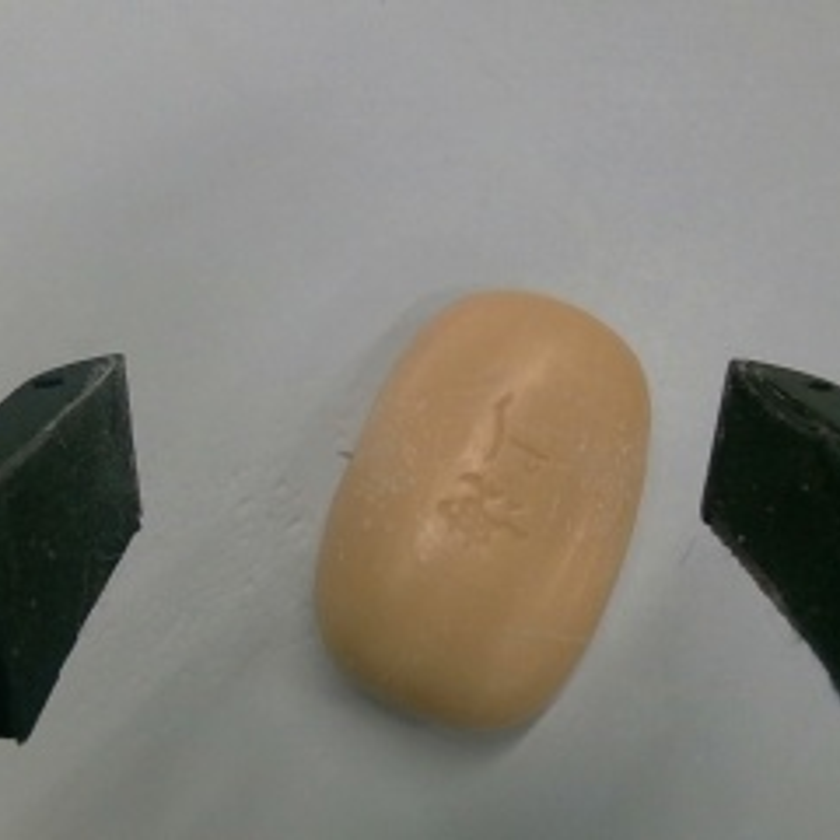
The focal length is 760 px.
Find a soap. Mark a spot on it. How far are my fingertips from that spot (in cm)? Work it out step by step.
Where the fingertips would meet: at (408, 387), depth ~ 10.8 cm
Soap: at (481, 509), depth ~ 14.3 cm
Forward = object depth - fingertip depth = 14.3 - 10.8 = 3.5 cm
Right of the fingertips ~ 1.5 cm
Down from the fingertips ~ 2.1 cm
Distance = sqrt(forward**2 + right**2 + down**2) = sqrt(3.5**2 + 1.5**2 + 2.1**2) = 4.3 cm
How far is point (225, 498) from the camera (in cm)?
17.1
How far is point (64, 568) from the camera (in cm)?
8.5
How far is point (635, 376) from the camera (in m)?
0.16
